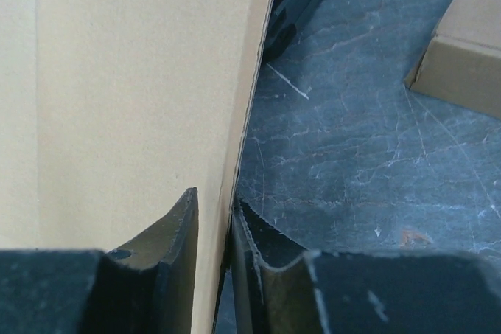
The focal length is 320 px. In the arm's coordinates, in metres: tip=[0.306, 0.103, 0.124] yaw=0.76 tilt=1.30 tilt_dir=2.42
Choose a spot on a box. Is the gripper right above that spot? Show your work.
Box: pixel (471, 68)
Going straight down, the gripper lands at: (259, 234)
Offset right in the picture ~ 0.150 m
Offset up in the picture ~ 0.087 m
Picture right, in the arm's axes = (cos(yaw), sin(yaw)) = (cos(0.76), sin(0.76)) = (0.725, 0.689)
Picture up, in the arm's axes = (-sin(yaw), cos(yaw)) = (-0.689, 0.725)
Move = offset right * picture right + offset up * picture up = 0.150 * (0.725, 0.689) + 0.087 * (-0.689, 0.725) = (0.049, 0.166) m
New position = tip + move = (0.306, 0.103) + (0.049, 0.166) = (0.355, 0.269) m
Distance to move = sqrt(0.049**2 + 0.166**2) = 0.173 m
Lined up (within 0.02 m)? 0.173 >= 0.02, so no
